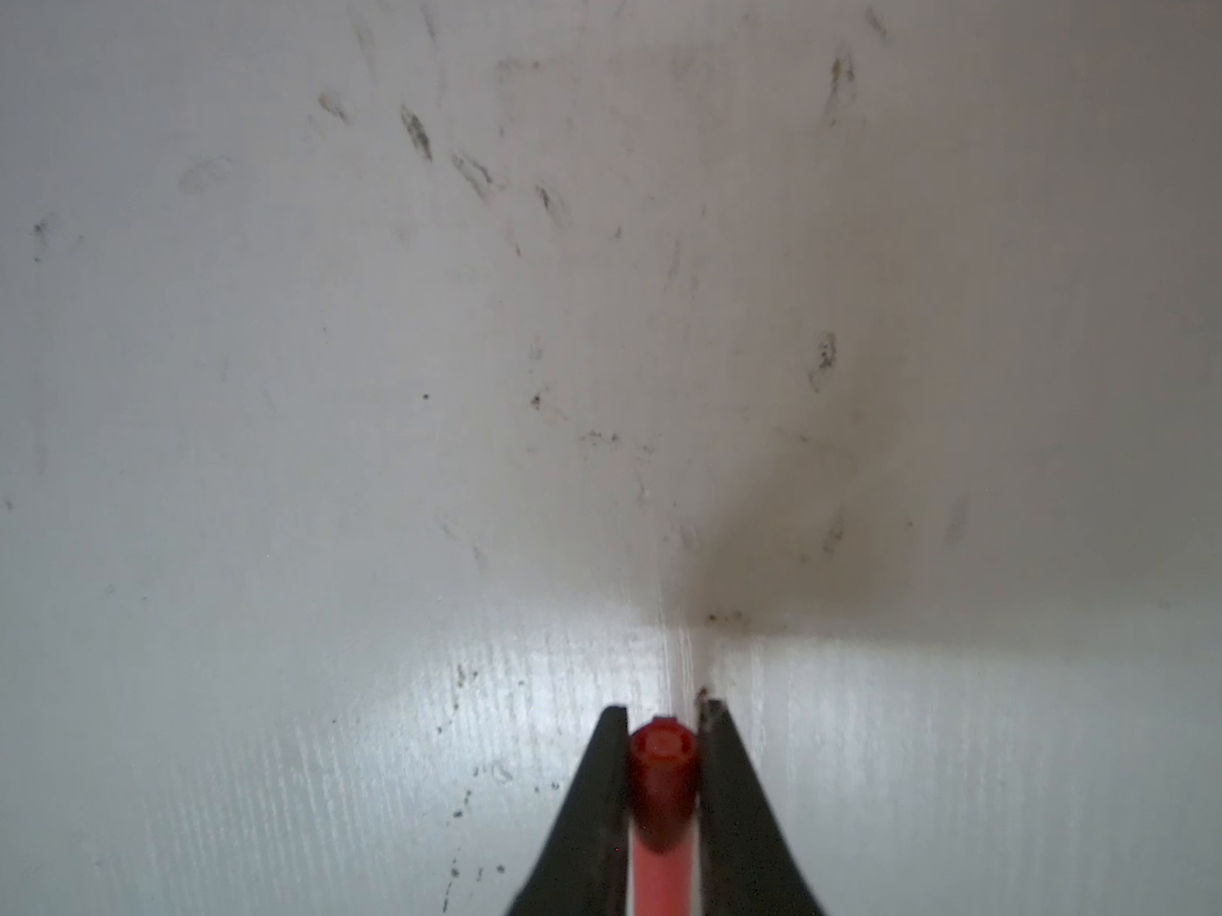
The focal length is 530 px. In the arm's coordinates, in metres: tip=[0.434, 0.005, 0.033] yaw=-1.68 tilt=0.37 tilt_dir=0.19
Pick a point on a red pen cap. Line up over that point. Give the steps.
Red pen cap: pixel (663, 745)
Spot straight below the gripper: (669, 664)
Gap right in the image ≈ 0.002 m
Gap up in the image ≈ 0.008 m (as if seen from straight overhead; perspective puts the point's pixel below the landing spot)
Image right, in the arm's axes = (cos(yaw), sin(yaw)) = (cos(-1.68), sin(-1.68)) = (-0.109, -0.994)
Image up, in the arm's axes = (-sin(yaw), cos(yaw)) = (0.994, -0.109)
Move = gap right × image right + gap up × image up = 0.002 × (-0.109, -0.994) + 0.008 × (0.994, -0.109) = (0.008, -0.003) m
Goal = tip + move = (0.434, 0.005) + (0.008, -0.003) = (0.442, 0.002) m
Distance to move = √(0.008² + (-0.003)²) = 0.009 m
Lined up before the move (within 0.02 m)? 0.009 < 0.02, so yes
